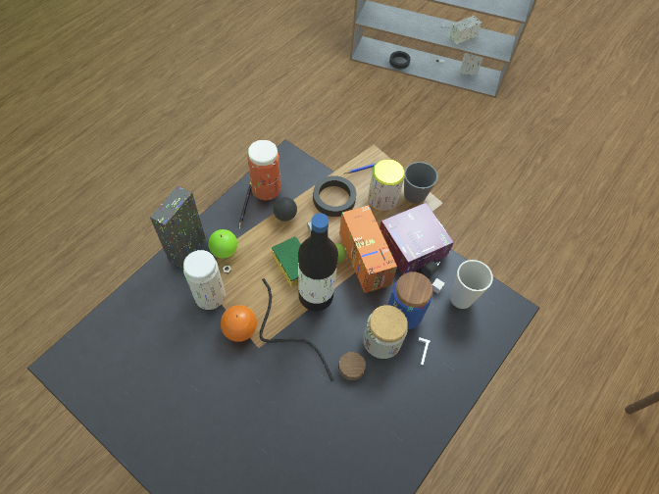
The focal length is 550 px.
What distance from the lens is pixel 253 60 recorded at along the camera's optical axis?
2799 millimetres

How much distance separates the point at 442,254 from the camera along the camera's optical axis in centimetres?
124.2

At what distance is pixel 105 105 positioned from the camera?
260.4 centimetres

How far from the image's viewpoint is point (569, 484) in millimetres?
1852

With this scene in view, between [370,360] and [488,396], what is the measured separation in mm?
1025

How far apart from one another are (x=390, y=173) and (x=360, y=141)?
1355 millimetres

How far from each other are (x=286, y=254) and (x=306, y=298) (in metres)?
0.124

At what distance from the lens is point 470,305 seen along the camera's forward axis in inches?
46.97

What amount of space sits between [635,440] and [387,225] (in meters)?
1.369

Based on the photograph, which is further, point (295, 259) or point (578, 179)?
point (578, 179)

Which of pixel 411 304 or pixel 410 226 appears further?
pixel 410 226

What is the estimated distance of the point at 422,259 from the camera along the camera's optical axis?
1.207 metres

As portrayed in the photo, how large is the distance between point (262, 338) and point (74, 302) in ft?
4.169

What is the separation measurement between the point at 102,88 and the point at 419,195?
200.0 centimetres

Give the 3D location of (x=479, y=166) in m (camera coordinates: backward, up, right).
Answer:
(-2.514, 0.366, 0.676)

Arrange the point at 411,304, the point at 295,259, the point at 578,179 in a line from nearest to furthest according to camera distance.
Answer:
the point at 411,304 < the point at 295,259 < the point at 578,179

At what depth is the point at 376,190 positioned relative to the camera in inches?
49.81

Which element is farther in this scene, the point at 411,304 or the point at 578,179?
the point at 578,179

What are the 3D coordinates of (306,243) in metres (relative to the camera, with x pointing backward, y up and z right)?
(-1.012, 0.006, -0.042)

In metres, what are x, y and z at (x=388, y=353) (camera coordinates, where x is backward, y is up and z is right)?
(-1.107, -0.213, 0.119)

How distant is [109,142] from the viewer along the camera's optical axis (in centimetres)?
249.2

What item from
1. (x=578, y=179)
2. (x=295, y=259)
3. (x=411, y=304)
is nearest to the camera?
(x=411, y=304)

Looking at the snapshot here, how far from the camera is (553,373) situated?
2.041 metres
